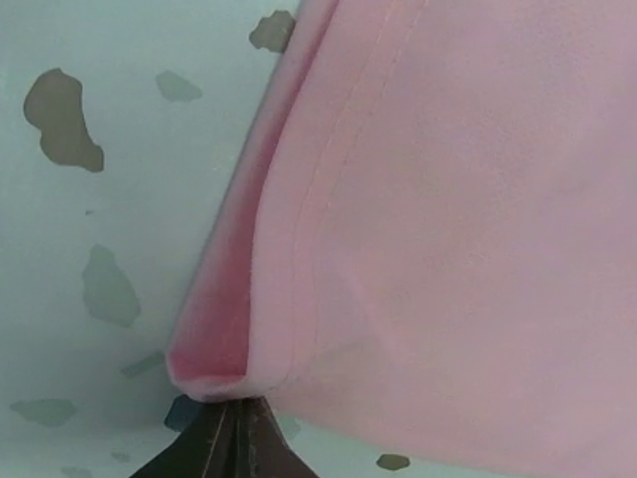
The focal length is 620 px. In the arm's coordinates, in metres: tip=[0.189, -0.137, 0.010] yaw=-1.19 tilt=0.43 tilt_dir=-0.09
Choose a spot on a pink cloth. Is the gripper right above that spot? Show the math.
Pink cloth: at (487, 257)
Spot straight below the gripper: (237, 398)
Gap right in the image ≈ 0.060 m
Gap up in the image ≈ 0.033 m
Image right, in the arm's axes = (cos(yaw), sin(yaw)) = (cos(-1.19), sin(-1.19)) = (0.372, -0.928)
Image up, in the arm's axes = (-sin(yaw), cos(yaw)) = (0.928, 0.372)
Move = gap right * image right + gap up * image up = 0.060 * (0.372, -0.928) + 0.033 * (0.928, 0.372) = (0.053, -0.043) m
Target = tip + move = (0.189, -0.137) + (0.053, -0.043) = (0.242, -0.180) m
Distance to move = sqrt(0.053^2 + (-0.043)^2) = 0.068 m
Lined up (within 0.02 m)? 0.068 >= 0.02, so no
